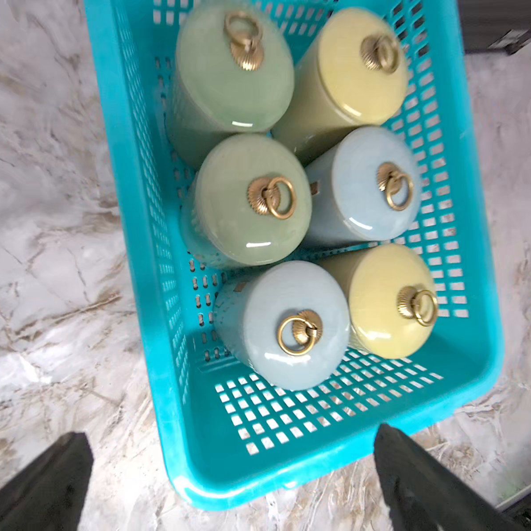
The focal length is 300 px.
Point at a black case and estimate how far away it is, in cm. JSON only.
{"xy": [502, 25], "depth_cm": 33.2}
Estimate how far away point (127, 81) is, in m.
0.165
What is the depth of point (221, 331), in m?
0.237
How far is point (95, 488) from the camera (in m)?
0.236
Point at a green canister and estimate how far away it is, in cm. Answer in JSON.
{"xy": [233, 76], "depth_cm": 17.7}
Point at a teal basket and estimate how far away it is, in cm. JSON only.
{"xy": [251, 437], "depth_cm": 19.2}
